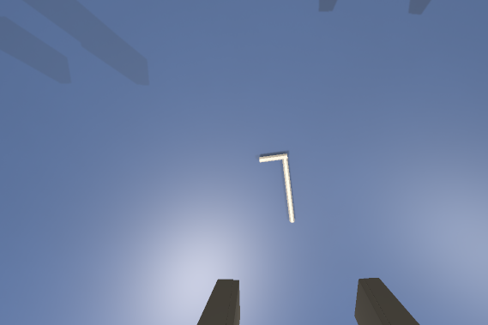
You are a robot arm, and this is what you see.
Say the move that gets the fingers lined up with the spot at <187, 0>. Reply in plain English.

Go 4.7 centimetres left and 10.0 centimetres up.

hand lined up w/ the spot at <151, 25> to within 5 centimetres? True or false?

false

How much more must the gripper move forward for its fingers to be level with the hex key? Reply in plain English.

The hex key is 9.6 centimetres ahead.

Compute the lateral displacement of the spot at <356, 3> from the center of the fingertips. Reply in plain English.

It comes to 3.8 centimetres right.

How far forward is the spot at <187, 0>, measured from the fingertips along where the gripper points? Reply in plain English.

9.7 centimetres or so.

Is moving up or moving down in the wrist cam view what aims the gripper at the spot at <356, 3>? Reply in plain English.

The answer is up.

how much up/down does the arm need to go, in the tool frame, to face the hex key straight on
Reply in plain English.

Move 0.6 centimetres up.

